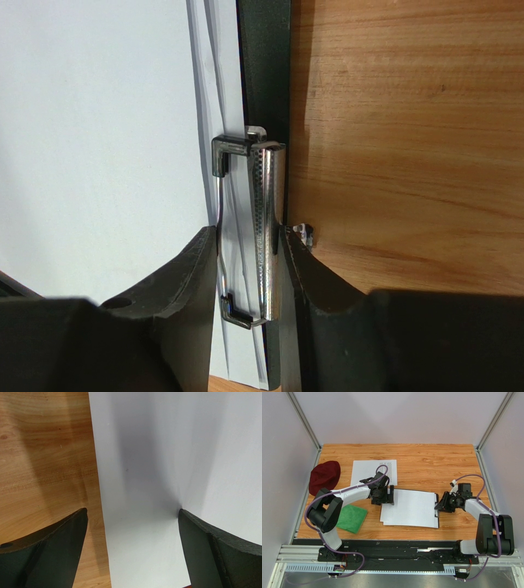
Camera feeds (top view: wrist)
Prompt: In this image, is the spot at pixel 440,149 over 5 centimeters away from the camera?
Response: yes

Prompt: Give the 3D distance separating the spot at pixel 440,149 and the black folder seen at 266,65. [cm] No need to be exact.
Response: 6 centimeters

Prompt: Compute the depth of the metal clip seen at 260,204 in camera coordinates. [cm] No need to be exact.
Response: 14 centimeters

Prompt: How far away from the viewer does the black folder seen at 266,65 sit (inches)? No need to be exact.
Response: 5 inches

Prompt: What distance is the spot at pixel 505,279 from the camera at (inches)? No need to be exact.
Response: 5 inches

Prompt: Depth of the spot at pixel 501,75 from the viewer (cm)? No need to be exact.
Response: 10 centimeters

